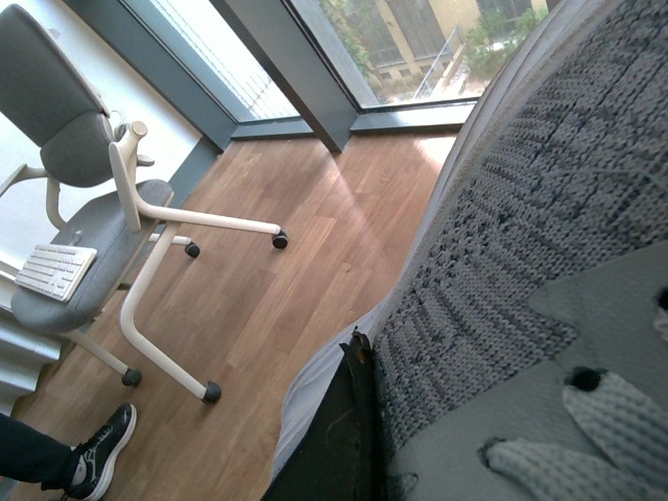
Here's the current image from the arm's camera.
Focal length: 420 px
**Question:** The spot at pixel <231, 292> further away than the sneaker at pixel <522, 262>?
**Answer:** yep

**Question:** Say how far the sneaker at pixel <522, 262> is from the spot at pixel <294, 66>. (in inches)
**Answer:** 52.0 inches

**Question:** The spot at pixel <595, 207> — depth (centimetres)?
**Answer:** 6.8 centimetres

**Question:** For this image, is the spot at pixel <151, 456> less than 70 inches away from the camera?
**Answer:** yep

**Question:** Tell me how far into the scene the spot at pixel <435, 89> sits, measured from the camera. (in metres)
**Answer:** 1.292 metres

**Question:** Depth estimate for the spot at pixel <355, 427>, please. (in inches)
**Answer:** 2.6 inches

